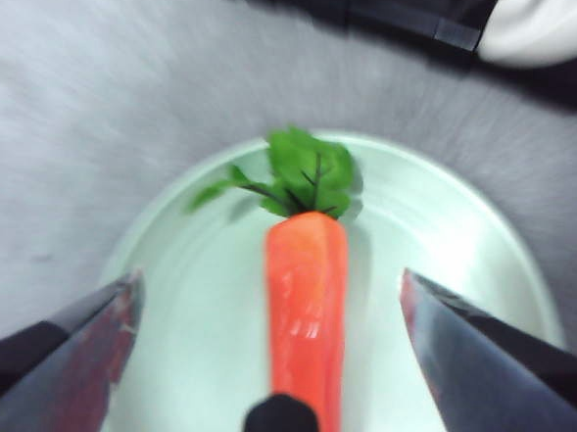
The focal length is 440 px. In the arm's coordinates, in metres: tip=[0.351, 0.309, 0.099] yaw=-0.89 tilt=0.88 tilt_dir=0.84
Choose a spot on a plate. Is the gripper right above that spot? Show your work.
Plate: pixel (195, 375)
Going straight down, the gripper lands at: (295, 317)
Offset right in the image ≈ -0.054 m
Offset up in the image ≈ -0.017 m
Image right, in the arm's axes = (cos(yaw), sin(yaw)) = (cos(-0.89), sin(-0.89)) = (0.629, -0.777)
Image up, in the arm's axes = (-sin(yaw), cos(yaw)) = (0.777, 0.629)
Move = offset right × image right + offset up × image up = -0.054 × (0.629, -0.777) + (-0.017) × (0.777, 0.629) = (-0.047, 0.031) m
New position = tip + move = (0.351, 0.309) + (-0.047, 0.031) = (0.304, 0.340) m
Distance to move = √((-0.047)² + 0.031²) = 0.056 m
Lined up (within 0.02 m)? 0.056 ≥ 0.02, so no
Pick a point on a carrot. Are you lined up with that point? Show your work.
Carrot: pixel (311, 168)
Going straight down, the gripper lands at: (295, 317)
Offset right in the image ≈ 0.009 m
Offset up in the image ≈ 0.064 m
Image right, in the arm's axes = (cos(yaw), sin(yaw)) = (cos(-0.89), sin(-0.89)) = (0.629, -0.777)
Image up, in the arm's axes = (-sin(yaw), cos(yaw)) = (0.777, 0.629)
Move = offset right × image right + offset up × image up = 0.009 × (0.629, -0.777) + 0.064 × (0.777, 0.629) = (0.055, 0.033) m
New position = tip + move = (0.351, 0.309) + (0.055, 0.033) = (0.406, 0.342) m
Distance to move = √(0.055² + 0.033²) = 0.064 m
Lined up (within 0.02 m)? 0.064 ≥ 0.02, so no
